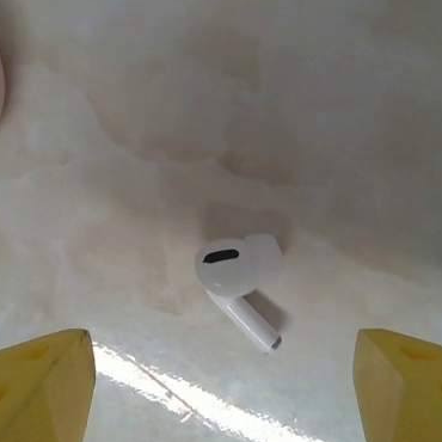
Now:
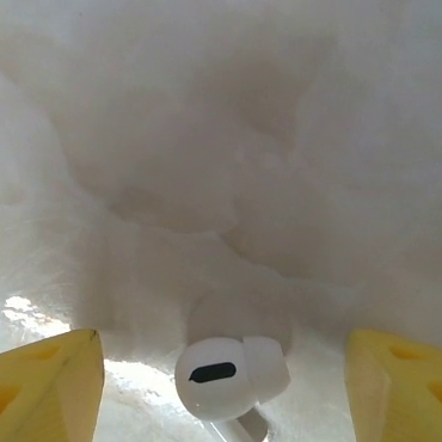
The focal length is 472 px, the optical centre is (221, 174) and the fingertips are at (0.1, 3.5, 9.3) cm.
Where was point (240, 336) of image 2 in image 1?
[244, 235]
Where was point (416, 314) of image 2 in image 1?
[380, 200]
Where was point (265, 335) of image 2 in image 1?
[263, 232]
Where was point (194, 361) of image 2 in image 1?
[206, 250]
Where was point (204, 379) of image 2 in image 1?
[214, 260]
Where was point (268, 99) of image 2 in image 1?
[236, 53]
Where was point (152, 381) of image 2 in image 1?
[184, 288]
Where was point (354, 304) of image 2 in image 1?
[329, 198]
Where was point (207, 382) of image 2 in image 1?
[216, 262]
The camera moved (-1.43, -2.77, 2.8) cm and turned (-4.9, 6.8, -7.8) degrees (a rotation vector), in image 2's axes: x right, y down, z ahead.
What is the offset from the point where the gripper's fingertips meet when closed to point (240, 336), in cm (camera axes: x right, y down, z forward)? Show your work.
In image 1: (244, 235)
Lens distortion: small
With the camera's turn undone = (244, 235) rotated by (4.9, -6.8, 7.8) degrees = (182, 193)
Disparity in y = 193 - 336 = -143 px
Pixels from centre = 193 - 174 = 19 px
Depth = (focal length × move down - pixels from centre × move ahead) / disparity = (472 × (-2.77) - 19 × 2.8) / (-143) = (-1307.44 - 53.2) / (-143) = -1360.64 / (-143) = 9.5 cm
Right of the camera = (x - centre x) × depth / focal length = (240 - 221) × 9.5 / 472 = 0.4 cm
Down from the camera = (y - centre y) × depth / focal length = (336 - 174) × 9.5 / 472 = 3.3 cm
Offset = (right, down, depth) - fingertips = (0.4, 3.3, 9.5) - (0.1, 3.5, 9.3) = (0.3, -0.2, 0.2) cm
Between the fingers? yes
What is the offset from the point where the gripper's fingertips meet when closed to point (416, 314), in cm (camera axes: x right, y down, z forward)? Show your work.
In image 1: (380, 200)
Lens distortion: small
With the camera's turn undone = (380, 200) rotated by (4.9, -6.8, 7.8) degrees = (317, 176)
Disparity in y = 176 - 314 = -138 px
Pixels from centre = 176 - 174 = 2 px
Depth = (focal length × move down - pixels from centre × move ahead) / disparity = (472 × (-2.77) - 2 × 2.8) / (-138) = (-1307.44 - 5.6) / (-138) = -1313.04 / (-138) = 9.5 cm
Right of the camera = (x - centre x) × depth / focal length = (416 - 221) × 9.5 / 472 = 3.9 cm
Down from the camera = (y - centre y) × depth / focal length = (314 - 174) × 9.5 / 472 = 2.8 cm
Offset = (right, down, depth) - fingertips = (3.9, 2.8, 9.5) - (0.1, 3.5, 9.3) = (3.8, -0.7, 0.2) cm
Between the fingers? maybe
